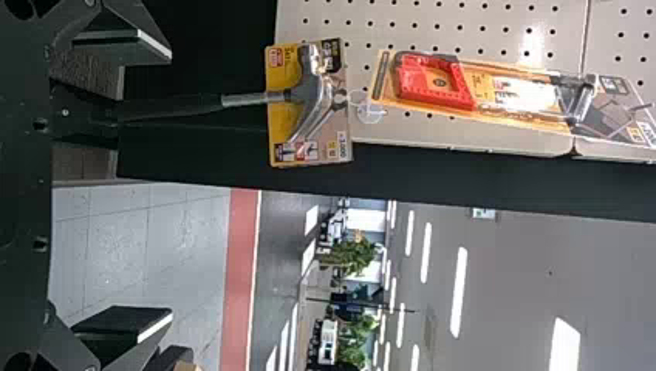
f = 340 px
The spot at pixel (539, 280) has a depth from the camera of 266.4cm.
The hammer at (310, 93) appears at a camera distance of 34.1cm.
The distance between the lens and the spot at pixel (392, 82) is 34.4cm.
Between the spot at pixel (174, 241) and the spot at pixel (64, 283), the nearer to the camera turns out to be the spot at pixel (64, 283).
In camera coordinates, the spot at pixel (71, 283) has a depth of 128.8cm.
